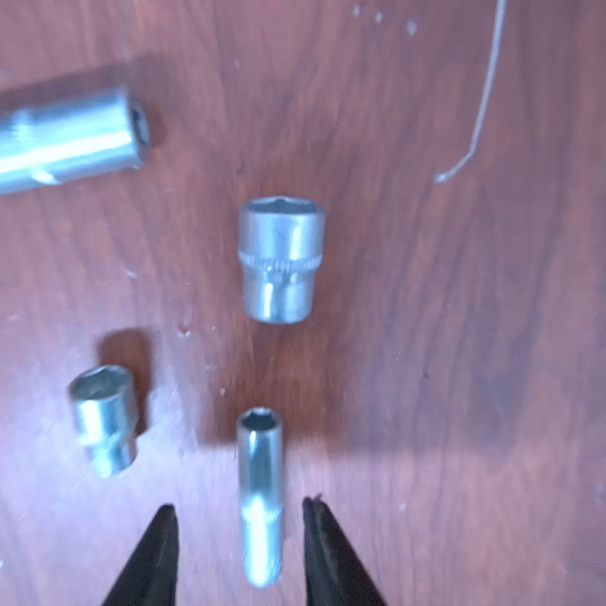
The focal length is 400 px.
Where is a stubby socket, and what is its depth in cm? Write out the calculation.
Position in the image: (279, 224)
Endpoints: (240, 259), (321, 261)
Size in pixels = √((321 − 240)² + (261 − 259)²) = 81 px
Physical size ≈ 1.7 cm
Depth = focal length × physical size / size in pixels = 400 × 1.7 / 81 = 8.4 cm
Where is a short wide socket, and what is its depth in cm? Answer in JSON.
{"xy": [100, 392], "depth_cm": 9.6}
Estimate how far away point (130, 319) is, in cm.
10.3
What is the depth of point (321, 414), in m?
0.107
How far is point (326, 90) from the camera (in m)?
0.086
